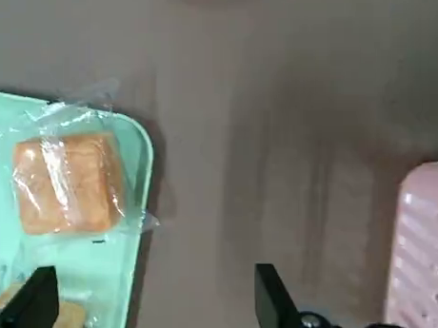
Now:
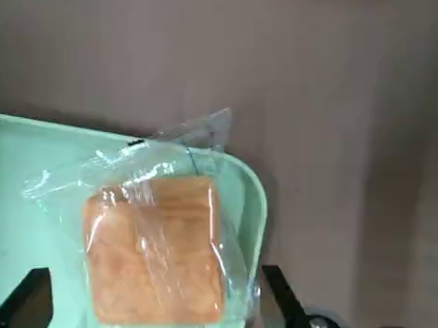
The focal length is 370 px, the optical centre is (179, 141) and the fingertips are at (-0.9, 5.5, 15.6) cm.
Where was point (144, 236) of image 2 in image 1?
[53, 167]
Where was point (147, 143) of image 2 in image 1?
[61, 103]
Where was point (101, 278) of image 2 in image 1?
[25, 200]
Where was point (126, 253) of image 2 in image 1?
[42, 182]
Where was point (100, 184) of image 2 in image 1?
[25, 133]
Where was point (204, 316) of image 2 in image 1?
[96, 224]
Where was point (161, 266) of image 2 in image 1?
[66, 190]
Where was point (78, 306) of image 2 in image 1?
[17, 232]
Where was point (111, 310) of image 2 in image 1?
[33, 223]
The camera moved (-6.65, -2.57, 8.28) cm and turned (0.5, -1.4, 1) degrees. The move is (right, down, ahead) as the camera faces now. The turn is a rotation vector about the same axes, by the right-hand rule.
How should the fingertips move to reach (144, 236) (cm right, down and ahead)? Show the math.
In image 1: (53, 167)
Lens distortion: small
With the camera's turn undone = (53, 167) rotated by (-0.5, 1.4, -1) degrees = (63, 172)
Parallax in x = 63 − 144 = -81 px
Pixels from centre = 63 − 179 = -116 px
Depth = (focal length × move right − pixels from centre × move ahead) ÷ parallax = (370 × (-6.65) − (-116) × 8.28) ÷ (-81) = (-2460.5 − (-960.48)) ÷ (-81) = -1500.02 ÷ (-81) = 18.5 cm
Right of the camera = (x − centre x) × depth ÷ focal length = (144 − 179) × 18.5 ÷ 370 = -1.8 cm
Down from the camera = (y − centre y) × depth ÷ focal length = (236 − 141) × 18.5 ÷ 370 = 4.8 cm
From the fingertips = (right, down, depth) − fingertips = (-1.8, 4.8, 18.5) − (-0.9, 5.5, 15.6) = (-0.9, -0.7, 2.9) cm
Between the fingers? no
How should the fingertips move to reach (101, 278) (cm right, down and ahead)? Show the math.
In image 1: (25, 200)
Lens distortion: small
With the camera's turn undone = (25, 200) rotated by (-0.5, 1.4, -1) degrees = (36, 205)
Parallax in y = 205 − 278 = -73 px
Pixels from centre = 205 − 141 = 64 px
Depth = (focal length × move down − pixels from centre × move ahead) ÷ parallax = (370 × (-2.57) − 64 × 8.28) ÷ (-73) = (-950.9 − 529.92) ÷ (-73) = -1480.82 ÷ (-73) = 20.3 cm
Right of the camera = (x − centre x) × depth ÷ focal length = (101 − 179) × 20.3 ÷ 370 = -4.3 cm
Down from the camera = (y − centre y) × depth ÷ focal length = (278 − 141) × 20.3 ÷ 370 = 7.5 cm
From the fingertips = (right, down, depth) − fingertips = (-4.3, 7.5, 20.3) − (-0.9, 5.5, 15.6) = (-3.4, 2.0, 4.7) cm
Between the fingers? no
